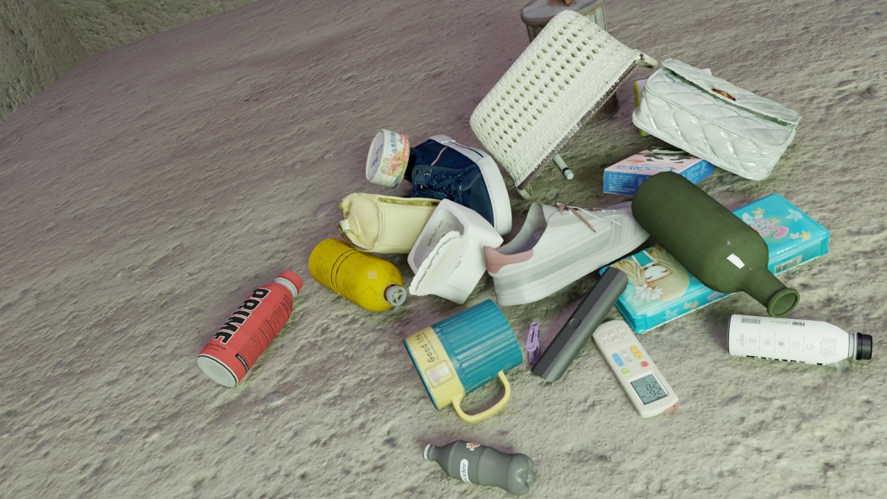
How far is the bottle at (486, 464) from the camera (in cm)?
59.7
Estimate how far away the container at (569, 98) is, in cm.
88.4
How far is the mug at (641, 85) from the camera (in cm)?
94.4
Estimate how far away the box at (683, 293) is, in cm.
70.6
